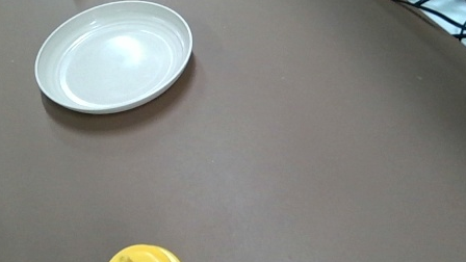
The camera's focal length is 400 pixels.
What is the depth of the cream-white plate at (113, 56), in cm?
52.1
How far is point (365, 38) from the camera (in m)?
0.51
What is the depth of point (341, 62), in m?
0.49
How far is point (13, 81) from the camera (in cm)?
52.5
